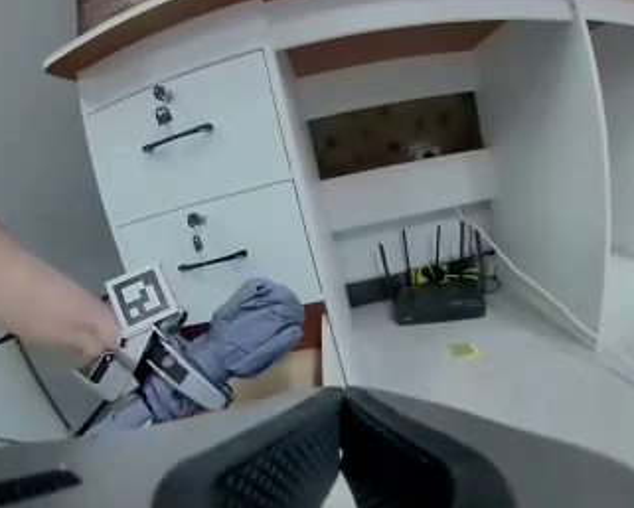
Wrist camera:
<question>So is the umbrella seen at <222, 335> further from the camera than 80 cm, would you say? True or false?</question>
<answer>False.</answer>
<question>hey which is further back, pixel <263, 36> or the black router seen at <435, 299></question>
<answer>The black router seen at <435, 299> sits farther back.</answer>
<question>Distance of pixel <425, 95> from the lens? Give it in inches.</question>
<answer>Estimated at 29.0 in.</answer>
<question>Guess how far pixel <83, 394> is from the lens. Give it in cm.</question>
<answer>I'd estimate 63.4 cm.</answer>
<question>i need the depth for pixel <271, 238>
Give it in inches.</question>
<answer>That's 16.6 in.</answer>
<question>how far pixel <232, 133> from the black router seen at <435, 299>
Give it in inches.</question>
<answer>Straight line: 27.0 in.</answer>
